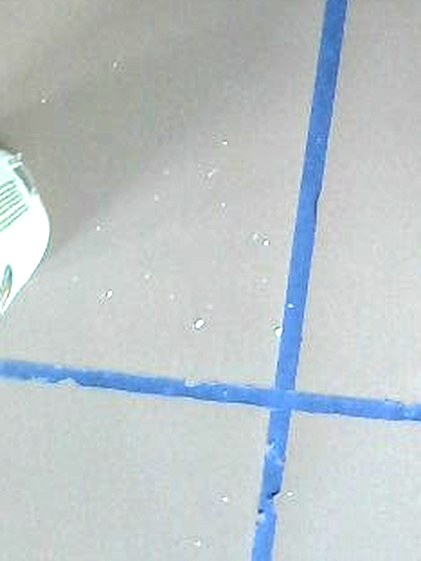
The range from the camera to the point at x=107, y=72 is 14.8 inches.
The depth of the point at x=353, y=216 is 15.7 inches.
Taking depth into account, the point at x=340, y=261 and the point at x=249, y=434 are 3.7 inches apart.
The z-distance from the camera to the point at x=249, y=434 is 16.5 inches.
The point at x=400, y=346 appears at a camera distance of 16.2 inches.
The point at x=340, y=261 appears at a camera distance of 15.8 inches.
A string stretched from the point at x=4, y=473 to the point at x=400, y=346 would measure 7.9 inches.
